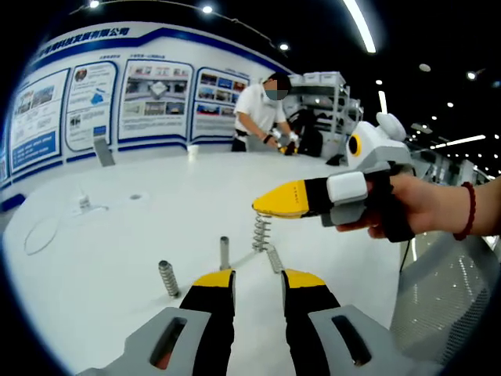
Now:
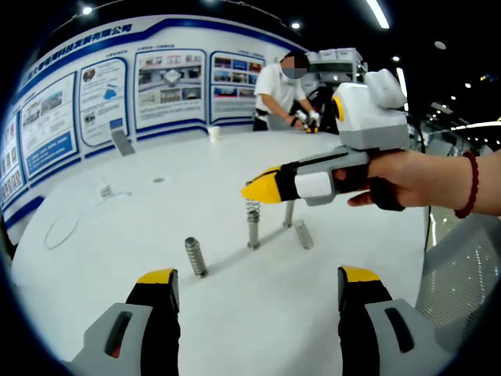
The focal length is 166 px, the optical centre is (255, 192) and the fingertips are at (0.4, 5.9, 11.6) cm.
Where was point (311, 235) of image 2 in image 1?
[281, 260]
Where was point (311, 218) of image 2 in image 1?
[281, 243]
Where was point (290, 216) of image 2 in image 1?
[262, 241]
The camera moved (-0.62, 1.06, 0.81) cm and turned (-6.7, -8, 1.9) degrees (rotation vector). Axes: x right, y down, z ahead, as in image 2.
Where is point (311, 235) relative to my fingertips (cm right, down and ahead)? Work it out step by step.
In image 1: (281, 260)
Lens distortion: small
With the camera's turn undone = (281, 260) rotated by (6.7, 8, -1.9) degrees = (306, 239)
Disparity in x = 306 − 311 = -5 px, too small to triangulate
Depth by eye ≈ 24.6 cm
Right of the camera ≈ 8.9 cm
Down from the camera ≈ 6.9 cm
Offset = (right, down, depth) − fingertips = (8.9, 6.9, 24.6) − (0.4, 5.9, 11.6) = (8.5, 1.0, 13.0) cm
Would the fingertips close on that exact spot? no
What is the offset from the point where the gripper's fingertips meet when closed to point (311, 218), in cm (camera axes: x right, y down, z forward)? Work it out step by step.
In image 1: (281, 243)
Lens distortion: small
With the camera's turn undone = (281, 243) rotated by (6.7, 8, -1.9) degrees = (306, 222)
Disparity in x = 306 − 311 = -5 px, too small to triangulate
Depth by eye ≈ 28.6 cm
Right of the camera ≈ 10.3 cm
Down from the camera ≈ 4.7 cm
Offset = (right, down, depth) − fingertips = (10.3, 4.7, 28.6) − (0.4, 5.9, 11.6) = (9.9, -1.2, 17.0) cm
Would the fingertips close on that exact spot? no
